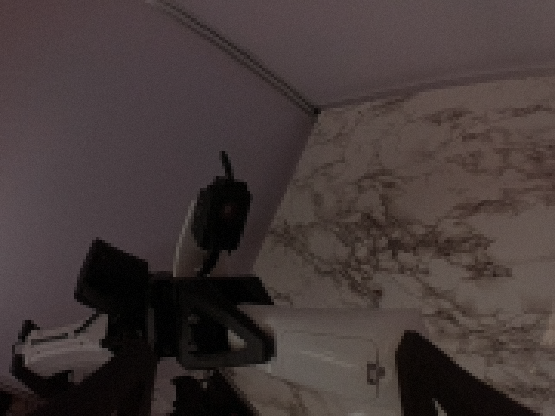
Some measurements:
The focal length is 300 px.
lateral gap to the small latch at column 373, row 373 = 0.04 meters right
